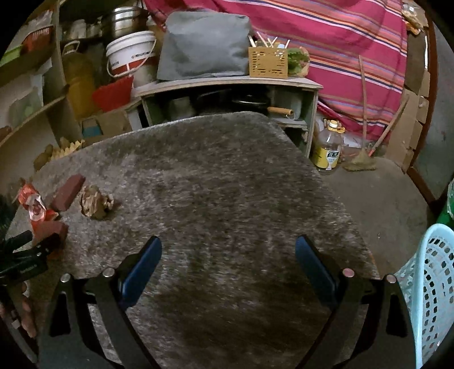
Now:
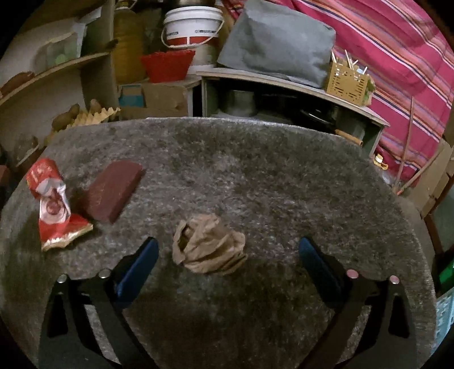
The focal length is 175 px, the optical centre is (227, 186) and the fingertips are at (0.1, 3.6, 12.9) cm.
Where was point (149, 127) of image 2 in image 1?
[91, 150]
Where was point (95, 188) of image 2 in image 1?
[58, 194]
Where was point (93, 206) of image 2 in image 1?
[57, 203]
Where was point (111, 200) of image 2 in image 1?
[65, 197]
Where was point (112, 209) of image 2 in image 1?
[65, 202]
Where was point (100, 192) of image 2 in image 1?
[60, 195]
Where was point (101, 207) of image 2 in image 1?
[61, 202]
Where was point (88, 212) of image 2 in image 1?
[56, 207]
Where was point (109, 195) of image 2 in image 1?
[64, 195]
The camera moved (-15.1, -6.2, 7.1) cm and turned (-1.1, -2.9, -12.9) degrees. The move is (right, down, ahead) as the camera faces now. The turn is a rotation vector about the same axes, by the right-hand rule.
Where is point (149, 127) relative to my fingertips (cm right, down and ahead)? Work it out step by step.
Same point in image 1: (91, 150)
Lens distortion: too large to triangulate
Depth ≈ 26.2 cm
Right of the camera ≈ -13.2 cm
Down from the camera ≈ -10.0 cm
From the fingertips = (right, down, depth) − fingertips = (-13.2, -10.0, 26.2) − (0.1, 3.6, 12.9) = (-13.3, -13.6, 13.3) cm
Between the fingers? no
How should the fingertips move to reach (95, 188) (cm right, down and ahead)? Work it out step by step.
Same point in image 1: (58, 194)
Lens distortion: too large to triangulate
Depth ≈ 15.8 cm
Right of the camera ≈ -15.0 cm
Down from the camera ≈ 0.2 cm
From the fingertips = (right, down, depth) − fingertips = (-15.0, 0.2, 15.8) − (0.1, 3.6, 12.9) = (-15.1, -3.4, 2.9) cm
Between the fingers? no
